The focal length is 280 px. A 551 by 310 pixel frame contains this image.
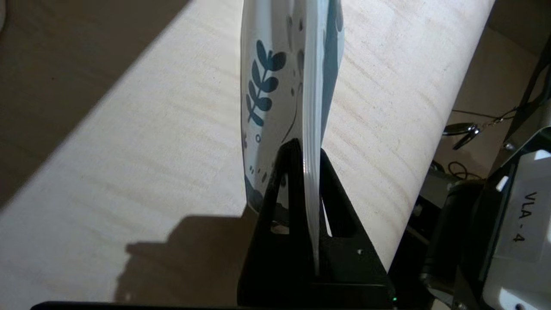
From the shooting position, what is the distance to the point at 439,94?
207mm

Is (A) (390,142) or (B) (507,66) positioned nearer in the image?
(A) (390,142)

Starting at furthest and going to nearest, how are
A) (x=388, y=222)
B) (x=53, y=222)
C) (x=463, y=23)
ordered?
(x=463, y=23) > (x=388, y=222) > (x=53, y=222)

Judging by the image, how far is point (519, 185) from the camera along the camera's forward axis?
0.326 metres

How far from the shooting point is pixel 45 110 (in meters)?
0.151

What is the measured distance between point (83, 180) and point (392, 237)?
0.181 m

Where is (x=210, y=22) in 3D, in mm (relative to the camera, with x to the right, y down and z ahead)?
(-43, -90, 182)

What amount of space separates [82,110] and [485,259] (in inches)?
15.79

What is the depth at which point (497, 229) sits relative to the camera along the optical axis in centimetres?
31.9

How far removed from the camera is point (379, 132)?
18.8 centimetres

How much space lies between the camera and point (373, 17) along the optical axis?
21.0cm

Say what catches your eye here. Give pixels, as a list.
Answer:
- bag (280,86)

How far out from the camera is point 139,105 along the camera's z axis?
161 millimetres

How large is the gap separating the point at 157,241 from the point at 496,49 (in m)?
1.659

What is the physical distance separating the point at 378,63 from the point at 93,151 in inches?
7.50

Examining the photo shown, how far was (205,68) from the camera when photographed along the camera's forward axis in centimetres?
17.4

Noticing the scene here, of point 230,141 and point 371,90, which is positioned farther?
point 371,90

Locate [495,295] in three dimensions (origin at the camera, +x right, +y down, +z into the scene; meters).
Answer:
(0.224, 0.137, 0.284)
